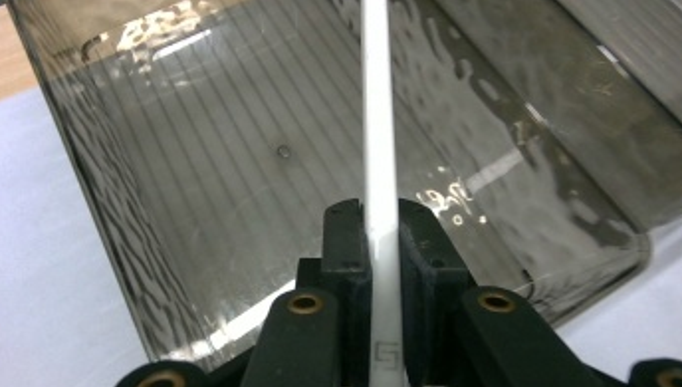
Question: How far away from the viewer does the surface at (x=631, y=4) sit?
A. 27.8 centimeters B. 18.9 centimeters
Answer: A

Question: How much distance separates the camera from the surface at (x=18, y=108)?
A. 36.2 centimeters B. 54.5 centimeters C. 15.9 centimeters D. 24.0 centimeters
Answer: D

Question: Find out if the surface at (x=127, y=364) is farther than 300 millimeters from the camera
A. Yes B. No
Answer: B

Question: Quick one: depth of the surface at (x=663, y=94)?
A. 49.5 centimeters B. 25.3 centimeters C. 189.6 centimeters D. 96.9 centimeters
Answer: B

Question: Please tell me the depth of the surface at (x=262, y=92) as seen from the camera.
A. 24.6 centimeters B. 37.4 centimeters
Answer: A

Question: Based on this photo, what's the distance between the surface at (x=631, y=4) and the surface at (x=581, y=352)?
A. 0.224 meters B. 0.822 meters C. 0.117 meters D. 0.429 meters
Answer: A

